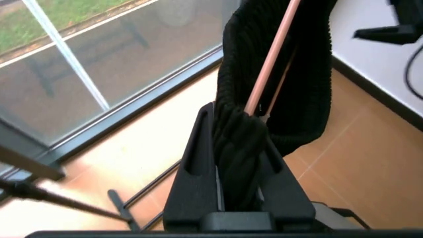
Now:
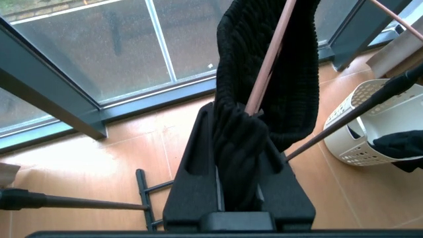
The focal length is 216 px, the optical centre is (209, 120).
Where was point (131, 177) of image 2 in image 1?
[103, 200]
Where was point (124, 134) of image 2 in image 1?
[83, 164]
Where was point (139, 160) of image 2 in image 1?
[106, 183]
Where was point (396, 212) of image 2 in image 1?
[322, 139]
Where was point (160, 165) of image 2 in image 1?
[129, 178]
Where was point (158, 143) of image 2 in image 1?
[121, 160]
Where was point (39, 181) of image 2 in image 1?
out of view
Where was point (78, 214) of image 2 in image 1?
out of view
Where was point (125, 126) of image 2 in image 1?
[81, 157]
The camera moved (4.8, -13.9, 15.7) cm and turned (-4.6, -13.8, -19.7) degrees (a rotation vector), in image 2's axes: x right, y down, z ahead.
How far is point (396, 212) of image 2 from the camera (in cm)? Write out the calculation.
Same point in image 1: (322, 139)
Lens distortion: small
With the camera's turn undone = (322, 139) rotated by (4.6, 13.8, 19.7) degrees = (383, 176)
Shift in y = 176 - 212 = -36 px
Pixels from centre = 176 - 120 = 56 px
Depth = (focal length * move down - pixels from centre * move ahead) / shift = (216 * (-13.9) - 56 * 15.7) / (-36) = (-3002.4 - 879.2) / (-36) = -3881.6 / (-36) = 107.8 cm
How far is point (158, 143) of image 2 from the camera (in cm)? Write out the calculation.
Same point in image 1: (121, 160)
Lens distortion: small
With the camera's turn undone = (121, 160) rotated by (4.6, 13.8, 19.7) degrees = (172, 119)
Shift in y = 119 - 143 = -24 px
Pixels from centre = 119 - 120 = -1 px
Depth = (focal length * move down - pixels from centre * move ahead) / shift = (216 * (-13.9) - (-1) * 15.7) / (-24) = (-3002.4 - (-15.7)) / (-24) = -2986.7 / (-24) = 124.4 cm
